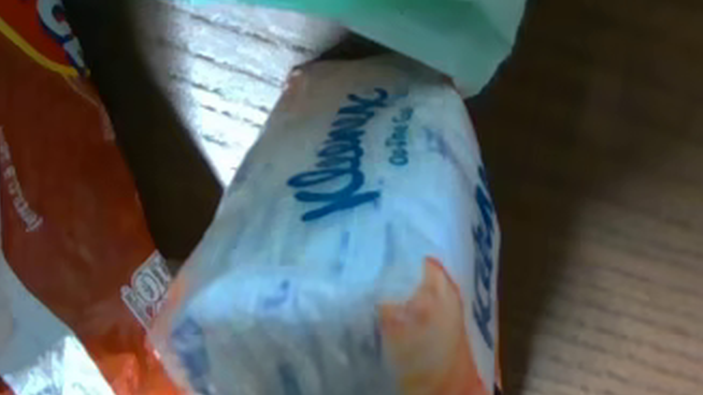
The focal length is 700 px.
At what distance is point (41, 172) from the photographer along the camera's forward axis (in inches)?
3.34

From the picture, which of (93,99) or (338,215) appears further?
(93,99)

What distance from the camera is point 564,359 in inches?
4.54

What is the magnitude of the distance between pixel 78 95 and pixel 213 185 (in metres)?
0.025

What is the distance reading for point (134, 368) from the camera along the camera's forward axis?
3.73 inches

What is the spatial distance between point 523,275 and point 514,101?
0.094ft

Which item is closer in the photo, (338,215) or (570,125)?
(338,215)

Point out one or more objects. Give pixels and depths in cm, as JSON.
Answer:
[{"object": "small blue-and-white tissue pack", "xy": [332, 320], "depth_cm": 5.1}]

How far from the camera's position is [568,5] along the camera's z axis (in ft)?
0.290

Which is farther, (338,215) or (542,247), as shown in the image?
(542,247)

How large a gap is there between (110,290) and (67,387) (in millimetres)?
13

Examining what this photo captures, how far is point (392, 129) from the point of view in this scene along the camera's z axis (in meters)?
0.070

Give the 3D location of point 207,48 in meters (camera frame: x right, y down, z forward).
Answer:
(-0.020, -0.021, 0.097)

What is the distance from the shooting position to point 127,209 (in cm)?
9.8

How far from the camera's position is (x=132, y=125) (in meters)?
0.104

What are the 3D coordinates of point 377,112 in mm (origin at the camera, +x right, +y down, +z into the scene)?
(3, -9, 73)

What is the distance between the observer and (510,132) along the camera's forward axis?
3.84 inches
